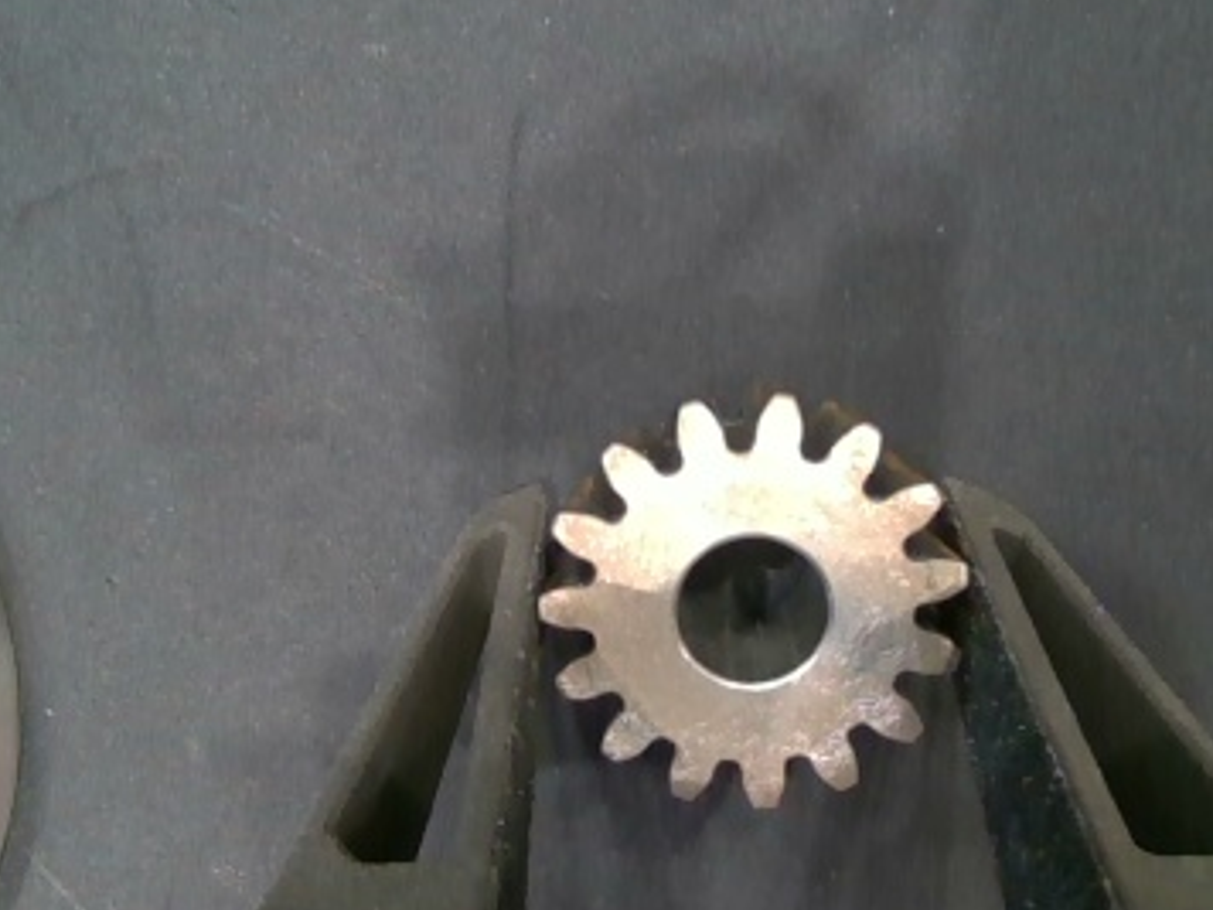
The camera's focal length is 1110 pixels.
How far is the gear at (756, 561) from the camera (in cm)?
11.5
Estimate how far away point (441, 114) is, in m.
0.12
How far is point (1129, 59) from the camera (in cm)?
11.6
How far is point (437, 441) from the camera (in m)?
0.13
